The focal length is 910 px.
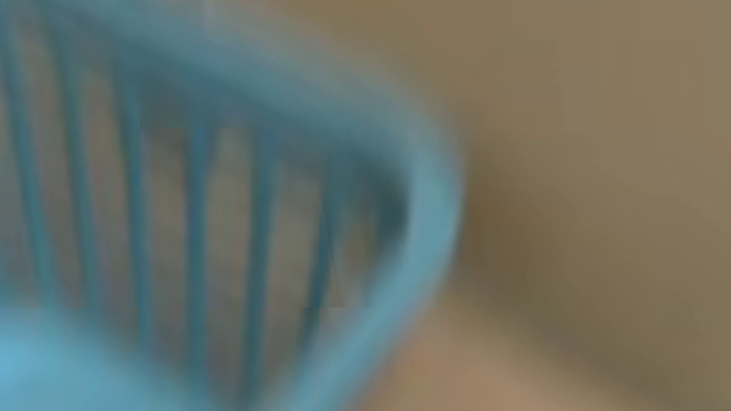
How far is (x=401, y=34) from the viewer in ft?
1.816

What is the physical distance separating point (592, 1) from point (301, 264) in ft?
0.662

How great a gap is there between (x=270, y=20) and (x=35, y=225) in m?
0.200

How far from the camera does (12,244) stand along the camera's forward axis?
53.1 cm

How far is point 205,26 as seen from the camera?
38.2cm

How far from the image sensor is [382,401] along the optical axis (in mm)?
583

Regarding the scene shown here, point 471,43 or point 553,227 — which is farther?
point 553,227

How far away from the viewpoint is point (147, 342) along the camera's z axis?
0.538m

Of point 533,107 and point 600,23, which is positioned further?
point 533,107

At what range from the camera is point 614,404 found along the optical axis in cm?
59.2

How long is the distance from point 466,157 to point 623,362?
0.573ft

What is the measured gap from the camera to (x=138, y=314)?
52.5 centimetres

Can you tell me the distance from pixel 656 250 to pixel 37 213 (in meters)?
0.345

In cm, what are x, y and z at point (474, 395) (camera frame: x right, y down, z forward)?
(7.3, 12.6, 59.0)

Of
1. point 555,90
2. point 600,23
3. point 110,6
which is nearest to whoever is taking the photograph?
point 110,6

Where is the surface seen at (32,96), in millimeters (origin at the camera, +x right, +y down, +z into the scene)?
(-155, -51, 464)

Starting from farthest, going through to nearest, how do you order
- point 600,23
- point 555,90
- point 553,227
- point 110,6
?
1. point 553,227
2. point 555,90
3. point 600,23
4. point 110,6

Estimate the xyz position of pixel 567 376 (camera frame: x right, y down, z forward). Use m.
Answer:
(0.139, 0.117, 0.606)

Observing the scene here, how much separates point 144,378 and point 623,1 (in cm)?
34.2

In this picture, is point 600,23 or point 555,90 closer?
point 600,23

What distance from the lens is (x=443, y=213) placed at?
32.2cm

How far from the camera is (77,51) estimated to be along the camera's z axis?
42.4cm

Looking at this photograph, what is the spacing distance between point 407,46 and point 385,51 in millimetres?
19
